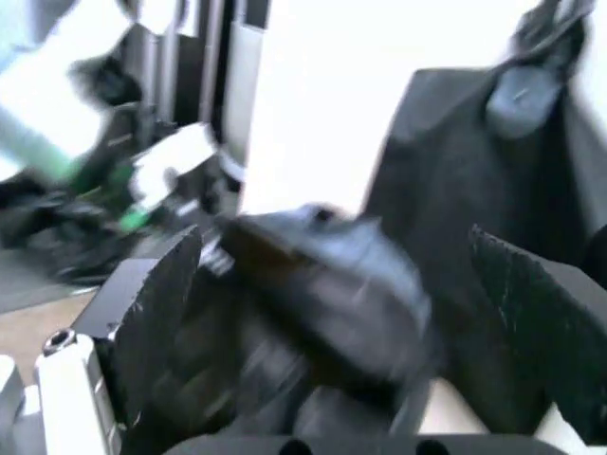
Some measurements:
**Question:** is the point at (458, 288) more distant from the lens than the point at (318, 158)
Answer yes or no.
**Answer:** No

**Question:** is the point at (491, 353) more distant from the lens than the point at (28, 323)
Answer yes or no.
**Answer:** No

**Question:** is the point at (454, 296) more distant from the lens than the point at (504, 114)
Answer yes or no.
**Answer:** Yes

